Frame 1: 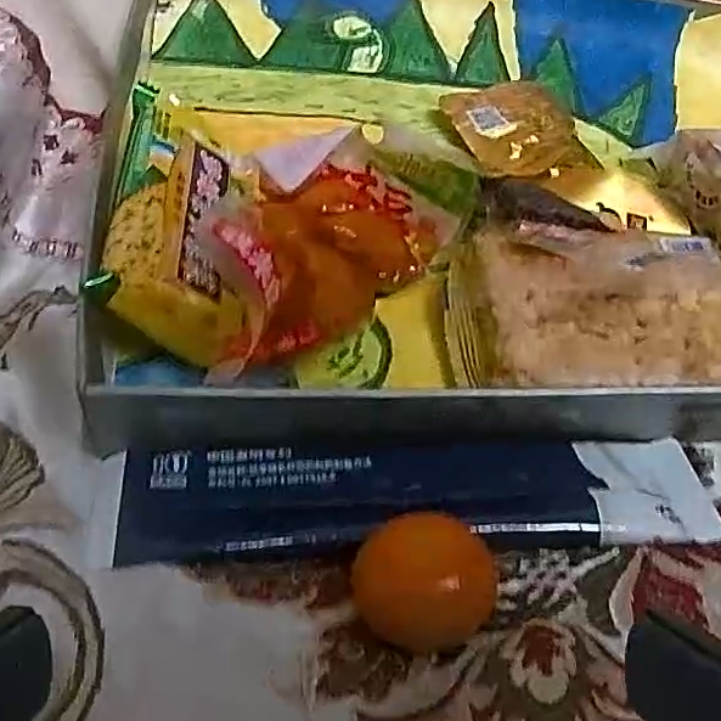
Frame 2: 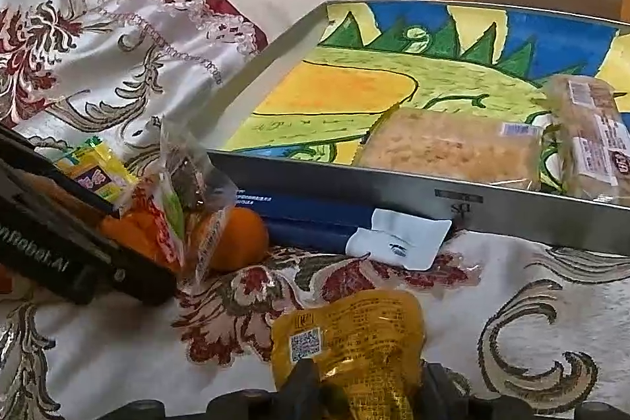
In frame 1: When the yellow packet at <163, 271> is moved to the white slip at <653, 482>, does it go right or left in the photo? right
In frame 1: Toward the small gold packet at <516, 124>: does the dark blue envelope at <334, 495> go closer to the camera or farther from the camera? farther
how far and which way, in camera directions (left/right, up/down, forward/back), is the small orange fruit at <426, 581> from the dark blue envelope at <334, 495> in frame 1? right by 2.1 centimetres, then down by 1.6 centimetres, then back by 3.7 centimetres
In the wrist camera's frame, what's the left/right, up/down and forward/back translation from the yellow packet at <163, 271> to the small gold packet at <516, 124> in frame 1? right by 12.3 centimetres, then up by 7.4 centimetres, then forward by 8.9 centimetres
